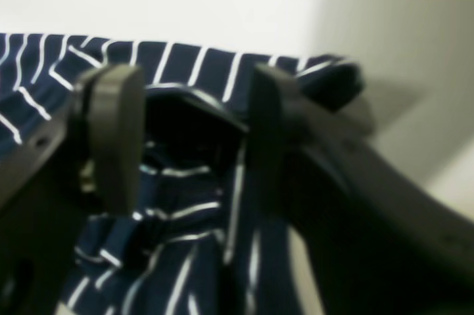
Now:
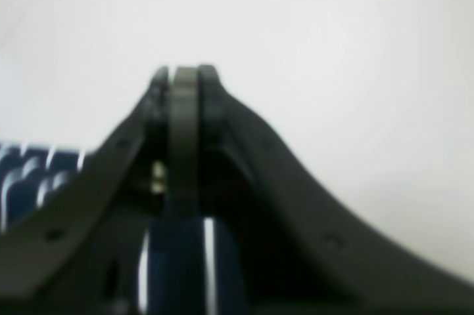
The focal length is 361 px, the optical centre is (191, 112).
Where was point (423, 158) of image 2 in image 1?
out of view
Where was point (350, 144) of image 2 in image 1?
out of view
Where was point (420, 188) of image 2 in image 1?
out of view
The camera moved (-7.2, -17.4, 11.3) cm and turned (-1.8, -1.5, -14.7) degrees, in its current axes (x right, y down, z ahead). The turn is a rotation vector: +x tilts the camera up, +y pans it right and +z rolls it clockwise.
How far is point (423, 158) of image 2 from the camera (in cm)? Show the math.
Same point in image 1: out of view, so can't triangulate
Depth by eye ≈ 17.3 cm
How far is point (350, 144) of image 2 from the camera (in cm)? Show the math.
Same point in image 1: out of view, so can't triangulate
Depth by eye ≈ 18.6 cm
